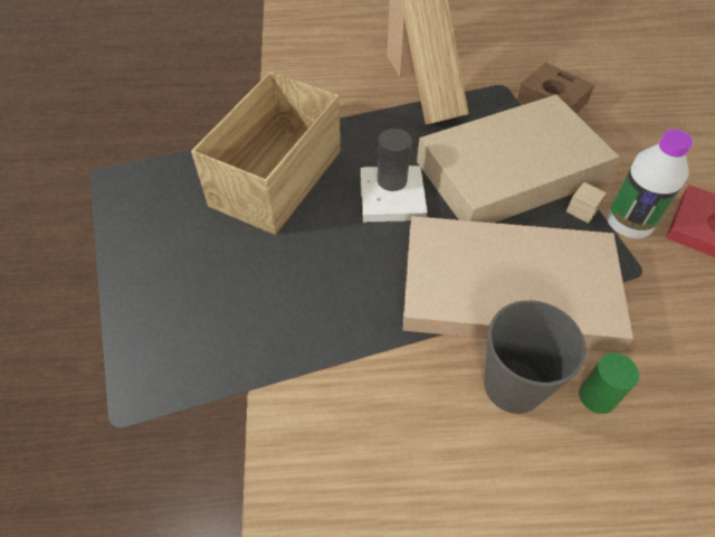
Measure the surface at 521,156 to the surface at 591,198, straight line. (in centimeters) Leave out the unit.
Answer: 10.1
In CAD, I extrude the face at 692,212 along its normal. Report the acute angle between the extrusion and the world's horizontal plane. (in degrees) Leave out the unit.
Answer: 90
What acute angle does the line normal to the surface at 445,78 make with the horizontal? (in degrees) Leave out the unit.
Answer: 43
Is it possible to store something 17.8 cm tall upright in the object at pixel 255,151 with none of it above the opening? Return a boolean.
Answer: False
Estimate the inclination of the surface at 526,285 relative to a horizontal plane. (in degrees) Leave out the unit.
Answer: 0
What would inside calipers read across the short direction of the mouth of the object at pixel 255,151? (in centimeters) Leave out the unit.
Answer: 9.8
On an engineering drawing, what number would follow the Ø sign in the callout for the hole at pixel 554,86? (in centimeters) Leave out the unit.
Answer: 3.4
